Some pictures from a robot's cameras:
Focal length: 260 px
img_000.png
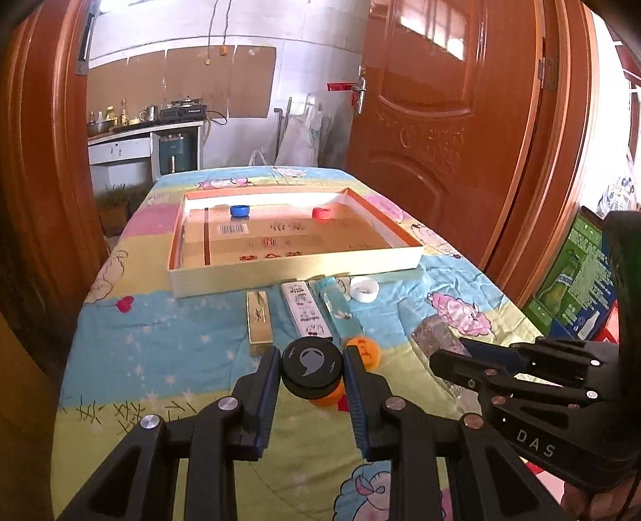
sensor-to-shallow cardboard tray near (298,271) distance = 26.9 centimeters
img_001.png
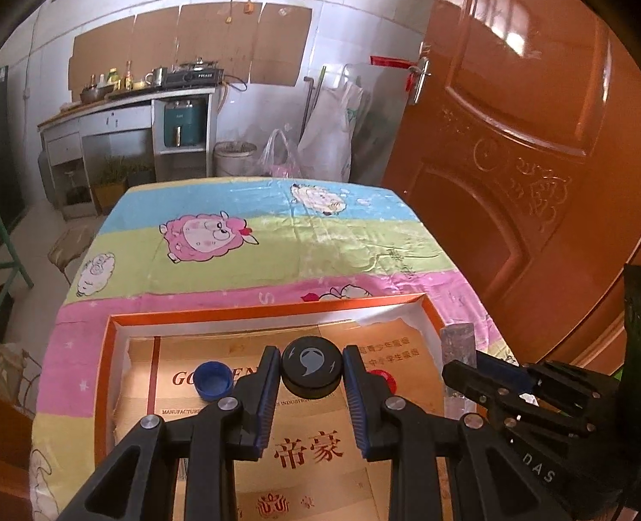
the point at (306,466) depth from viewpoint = 13.7 centimeters
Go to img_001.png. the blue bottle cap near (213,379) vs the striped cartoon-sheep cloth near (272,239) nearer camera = The blue bottle cap
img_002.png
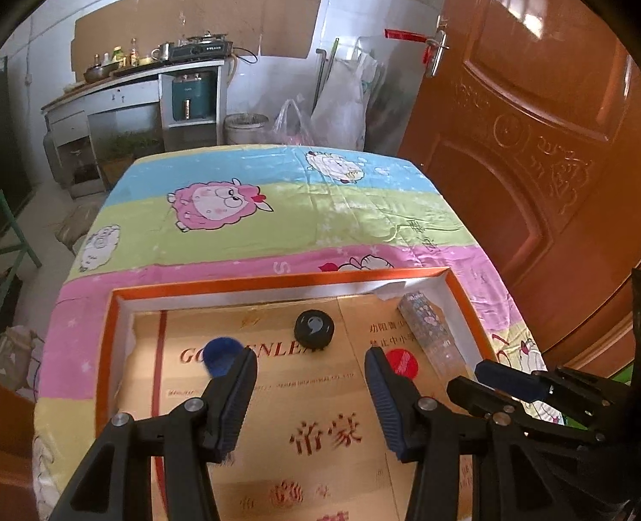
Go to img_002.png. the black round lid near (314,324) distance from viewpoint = 19.1 centimeters
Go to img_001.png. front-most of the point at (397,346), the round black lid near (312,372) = The round black lid near (312,372)
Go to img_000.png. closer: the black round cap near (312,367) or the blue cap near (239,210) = The black round cap
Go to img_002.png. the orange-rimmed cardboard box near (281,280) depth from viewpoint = 19.4 centimeters
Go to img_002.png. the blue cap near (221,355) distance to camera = 16.0 centimeters
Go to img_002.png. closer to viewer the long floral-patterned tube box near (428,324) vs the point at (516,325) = The long floral-patterned tube box near (428,324)
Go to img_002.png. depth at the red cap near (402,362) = 17.7 centimeters
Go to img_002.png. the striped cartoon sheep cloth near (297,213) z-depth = 30.1 centimeters
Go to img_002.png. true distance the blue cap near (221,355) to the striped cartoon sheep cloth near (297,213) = 18.9 centimeters
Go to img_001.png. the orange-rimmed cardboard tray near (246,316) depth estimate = 20.6 centimeters
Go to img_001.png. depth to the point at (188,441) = 5.5 centimeters
